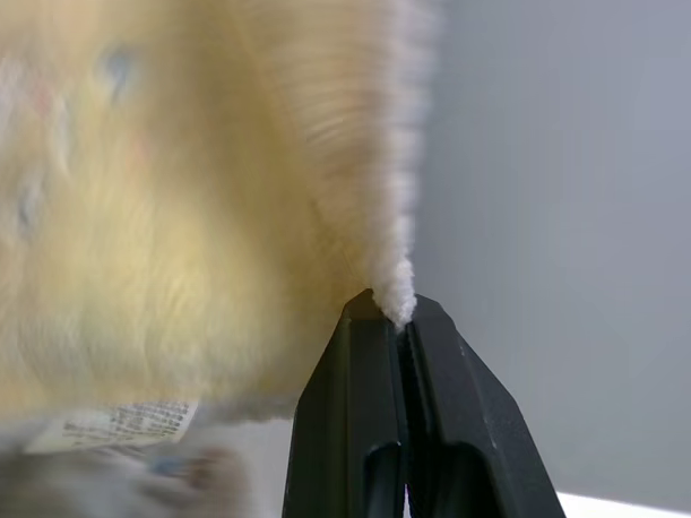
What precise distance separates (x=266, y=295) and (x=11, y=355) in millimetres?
63

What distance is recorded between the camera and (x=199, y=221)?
0.334ft

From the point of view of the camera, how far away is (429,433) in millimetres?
63

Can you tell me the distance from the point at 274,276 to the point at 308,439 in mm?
44

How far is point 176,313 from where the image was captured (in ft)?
0.329

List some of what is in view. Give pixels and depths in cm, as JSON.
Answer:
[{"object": "white care label", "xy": [111, 424], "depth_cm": 10.5}]

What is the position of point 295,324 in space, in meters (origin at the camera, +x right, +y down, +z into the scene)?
(-0.011, 0.014, 0.098)

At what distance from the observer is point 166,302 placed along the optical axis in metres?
0.100

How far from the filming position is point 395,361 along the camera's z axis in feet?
0.235

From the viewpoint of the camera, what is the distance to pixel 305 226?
0.097 meters

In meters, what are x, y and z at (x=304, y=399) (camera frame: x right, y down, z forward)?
(-0.006, 0.021, 0.068)

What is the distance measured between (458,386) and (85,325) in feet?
0.279

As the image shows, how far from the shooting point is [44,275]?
0.103m

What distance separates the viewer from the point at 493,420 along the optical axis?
0.065 metres

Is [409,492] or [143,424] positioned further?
[143,424]

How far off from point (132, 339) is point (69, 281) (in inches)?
0.81

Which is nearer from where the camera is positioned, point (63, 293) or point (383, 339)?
point (383, 339)
